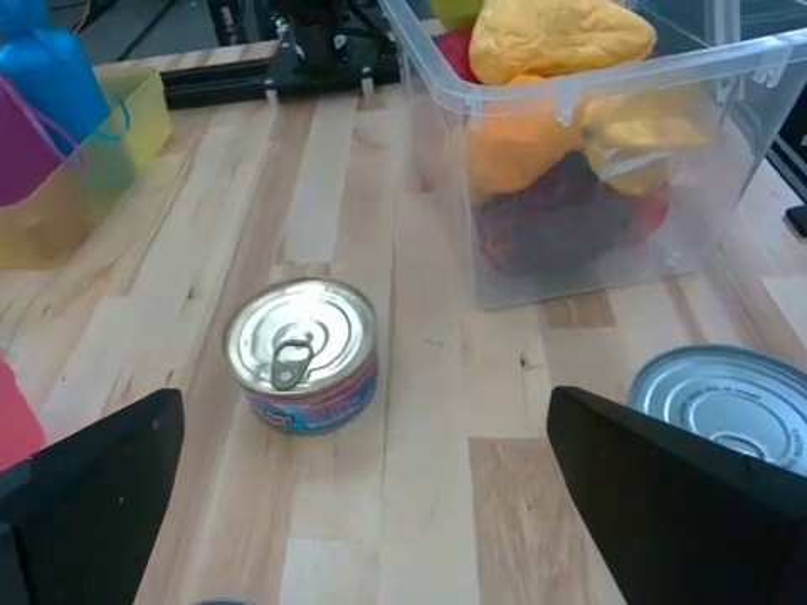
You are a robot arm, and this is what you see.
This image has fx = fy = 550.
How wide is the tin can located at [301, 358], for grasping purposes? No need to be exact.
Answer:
around 8cm
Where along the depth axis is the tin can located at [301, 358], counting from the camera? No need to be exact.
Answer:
around 29cm
